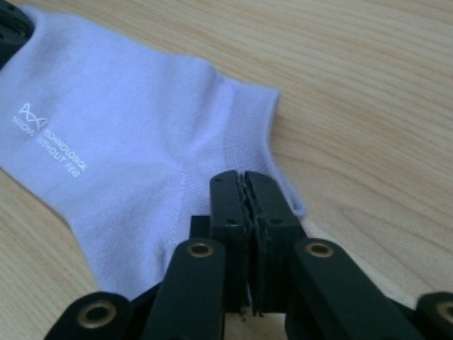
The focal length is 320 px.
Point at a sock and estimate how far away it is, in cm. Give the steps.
Location: (109, 120)
Opposite edges: (50, 204), (209, 64)
Span in the image = sqrt((209 - 50)^2 + (204 - 64)^2) = 212 px
Actual span: about 7.8 cm
Depth = focal length * actual span / span in the image = 320 * 7.8 / 212 = 11.8 cm
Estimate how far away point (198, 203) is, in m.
0.098
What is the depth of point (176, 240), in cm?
9.4
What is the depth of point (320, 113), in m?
0.135
